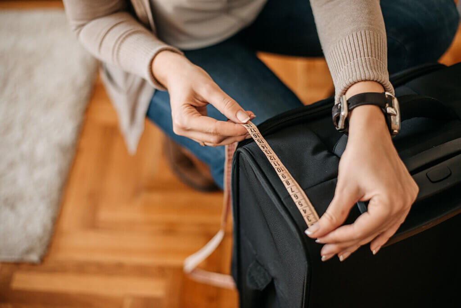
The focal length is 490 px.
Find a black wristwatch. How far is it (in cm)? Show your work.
Pixel: (368, 99)
Endpoints: (331, 111), (399, 109)
Apparent size = √((399 − 331)² + (111 − 109)²) = 68 px
Physical size ≈ 7.6 cm
Depth = focal length × physical size / apparent size = 490 × 7.6 / 68 = 54.8 cm
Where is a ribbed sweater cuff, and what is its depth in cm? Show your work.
Pixel: (359, 61)
Endpoints: (332, 77), (386, 44)
Apparent size = √((386 − 332)² + (77 − 44)²) = 63 px
Physical size ≈ 7.6 cm
Depth = focal length × physical size / apparent size = 490 × 7.6 / 63 = 59.1 cm
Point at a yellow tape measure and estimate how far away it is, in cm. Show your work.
Pixel: (285, 176)
Endpoints: (248, 121), (315, 222)
Apparent size = √((315 − 248)² + (222 − 121)²) = 121 px
Physical size ≈ 12.9 cm
Depth = focal length × physical size / apparent size = 490 × 12.9 / 121 = 52.2 cm
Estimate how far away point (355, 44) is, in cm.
60.0
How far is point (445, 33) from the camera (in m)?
0.770
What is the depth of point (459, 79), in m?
0.630
